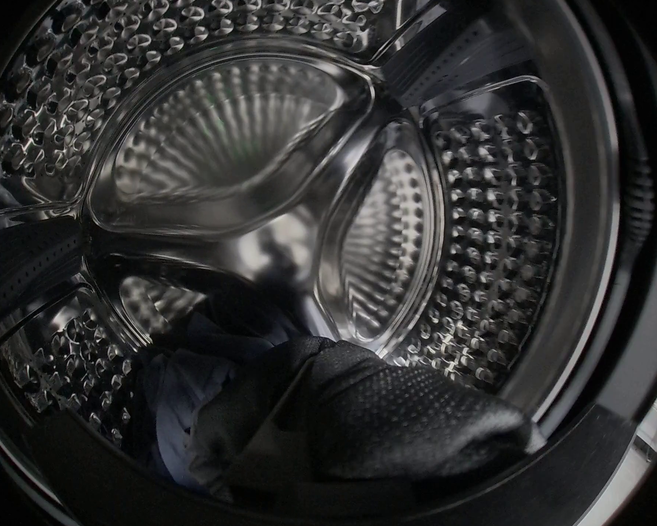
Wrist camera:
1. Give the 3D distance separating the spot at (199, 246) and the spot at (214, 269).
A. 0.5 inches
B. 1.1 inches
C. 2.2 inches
B. 1.1 inches
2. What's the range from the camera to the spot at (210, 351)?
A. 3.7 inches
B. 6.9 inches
B. 6.9 inches
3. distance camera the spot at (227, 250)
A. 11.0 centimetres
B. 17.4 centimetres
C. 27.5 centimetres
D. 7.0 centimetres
B. 17.4 centimetres
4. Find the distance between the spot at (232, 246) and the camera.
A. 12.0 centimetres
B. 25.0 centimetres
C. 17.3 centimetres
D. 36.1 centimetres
C. 17.3 centimetres
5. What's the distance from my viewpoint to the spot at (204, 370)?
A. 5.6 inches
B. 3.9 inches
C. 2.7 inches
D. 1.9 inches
A. 5.6 inches
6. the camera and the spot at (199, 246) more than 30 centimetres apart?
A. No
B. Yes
A. No
